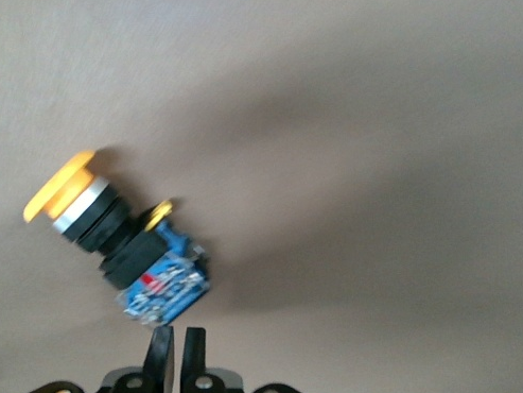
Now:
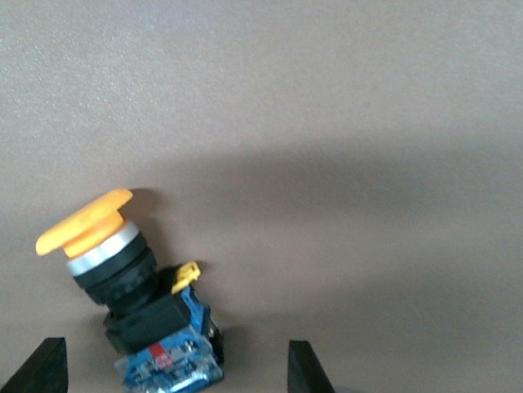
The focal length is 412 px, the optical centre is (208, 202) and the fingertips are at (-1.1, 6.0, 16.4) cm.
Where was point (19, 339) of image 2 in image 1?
[40, 301]
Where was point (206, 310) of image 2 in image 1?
[188, 240]
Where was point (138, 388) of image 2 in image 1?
[140, 313]
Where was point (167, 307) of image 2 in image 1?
[146, 241]
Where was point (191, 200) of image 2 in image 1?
[151, 146]
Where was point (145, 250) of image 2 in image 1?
[117, 198]
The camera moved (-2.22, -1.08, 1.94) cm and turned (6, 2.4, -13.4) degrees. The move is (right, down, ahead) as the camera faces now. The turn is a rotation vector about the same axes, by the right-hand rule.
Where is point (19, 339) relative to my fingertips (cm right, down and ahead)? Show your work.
In image 1: (40, 301)
Lens distortion: small
Corrected for the turn = (40, 301) rotated by (-6, -2.4, 13.4) degrees = (-10, 304)
Parallax in y = 304 - 339 = -35 px
Pixels from centre = 304 - 202 = 102 px
Depth = (focal length * move down - pixels from centre * move ahead) / parallax = (412 * (-1.08) - 102 * 1.94) / (-35) = (-444.96 - 197.88) / (-35) = -642.84 / (-35) = 18.4 cm
Right of the camera = (x - centre x) * depth / focal length = (19 - 208) * 18.4 / 412 = -8.4 cm
Down from the camera = (y - centre y) * depth / focal length = (339 - 202) * 18.4 / 412 = 6.1 cm
From the fingertips = (right, down, depth) - fingertips = (-8.4, 6.1, 18.4) - (-1.1, 6.0, 16.4) = (-7.3, 0.1, 2.0) cm
Would the fingertips close on that exact spot? no
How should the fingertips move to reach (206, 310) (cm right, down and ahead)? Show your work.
In image 1: (188, 240)
Lens distortion: small
Corrected for the turn = (188, 240) rotated by (-6, -2.4, 13.4) degrees = (157, 276)
Parallax in x = 157 - 206 = -49 px
Pixels from centre = 157 - 208 = -51 px
Depth = (focal length * move right - pixels from centre * move ahead) / parallax = (412 * (-2.22) - (-51) * 1.94) / (-49) = (-914.64 - (-98.94)) / (-49) = -815.7 / (-49) = 16.6 cm
Right of the camera = (x - centre x) * depth / focal length = (206 - 208) * 16.6 / 412 = -0.1 cm
Down from the camera = (y - centre y) * depth / focal length = (310 - 202) * 16.6 / 412 = 4.4 cm
From the fingertips = (right, down, depth) - fingertips = (-0.1, 4.4, 16.6) - (-1.1, 6.0, 16.4) = (1.0, -1.6, 0.2) cm
Would the fingertips close on that exact spot? maybe
